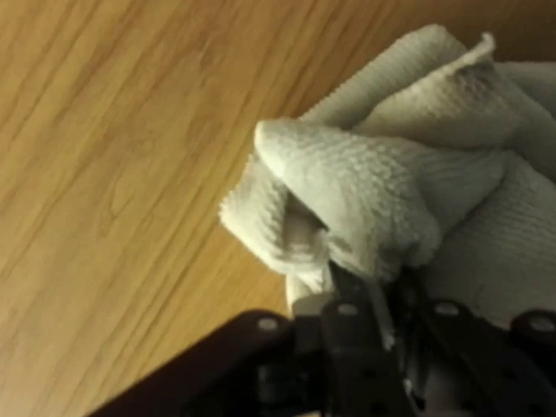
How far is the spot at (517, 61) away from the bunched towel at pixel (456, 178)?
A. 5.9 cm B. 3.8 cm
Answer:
A
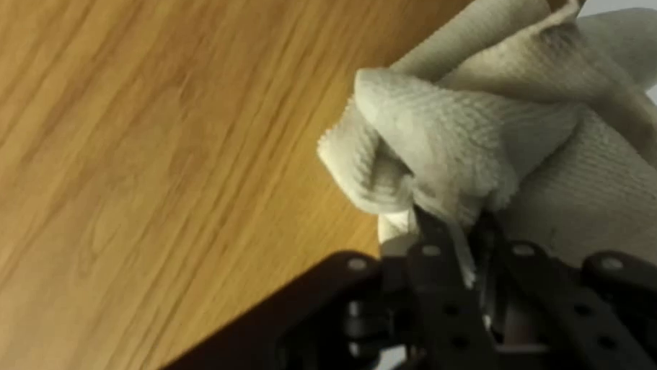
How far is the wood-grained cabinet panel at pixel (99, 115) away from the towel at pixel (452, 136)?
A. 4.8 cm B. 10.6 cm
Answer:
B
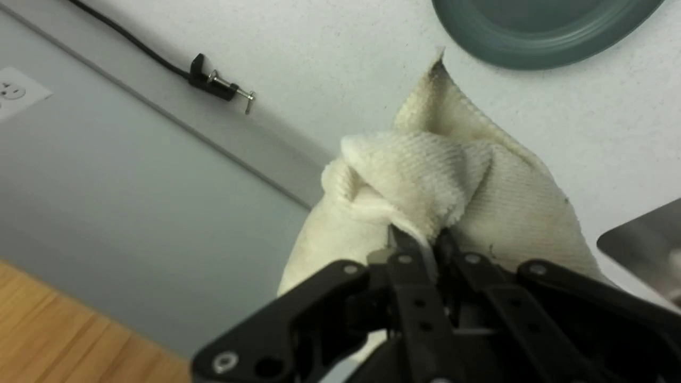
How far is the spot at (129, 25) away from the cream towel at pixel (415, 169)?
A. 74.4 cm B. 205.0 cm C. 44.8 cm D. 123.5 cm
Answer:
A
